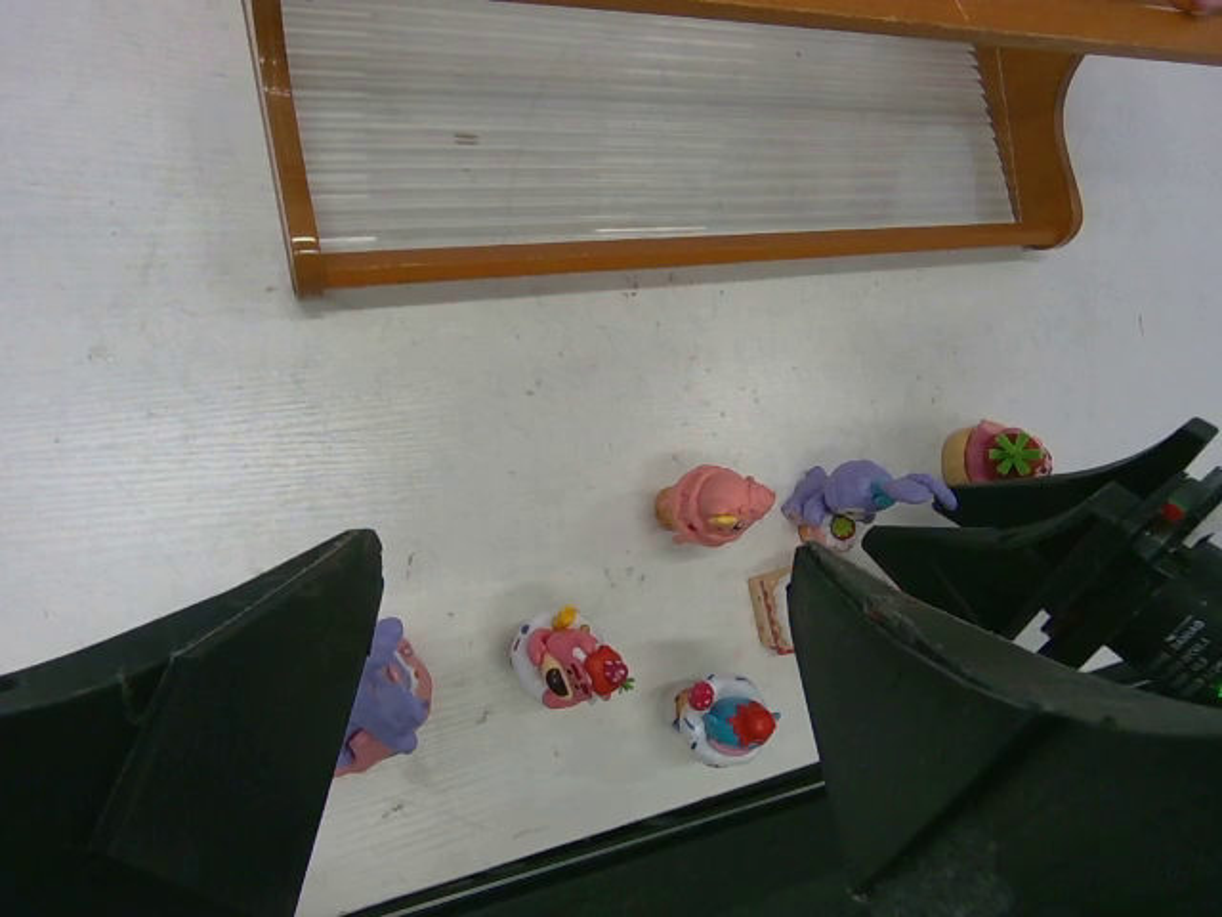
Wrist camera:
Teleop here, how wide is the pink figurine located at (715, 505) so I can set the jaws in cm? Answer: 4.3 cm.
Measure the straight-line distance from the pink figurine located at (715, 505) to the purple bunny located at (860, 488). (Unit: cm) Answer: 9.4 cm.
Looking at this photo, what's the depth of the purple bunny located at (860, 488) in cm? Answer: 37.8 cm.
